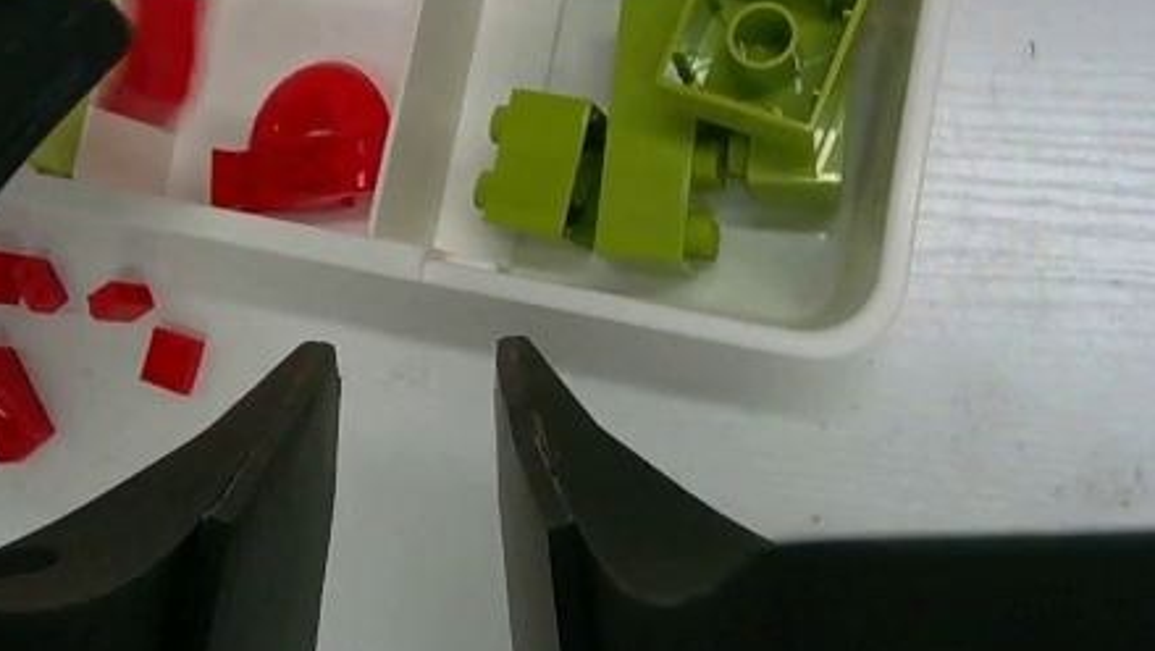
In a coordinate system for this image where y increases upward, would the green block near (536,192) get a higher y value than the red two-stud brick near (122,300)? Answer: yes
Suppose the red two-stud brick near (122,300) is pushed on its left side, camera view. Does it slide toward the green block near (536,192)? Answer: yes
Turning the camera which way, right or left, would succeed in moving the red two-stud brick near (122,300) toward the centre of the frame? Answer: left
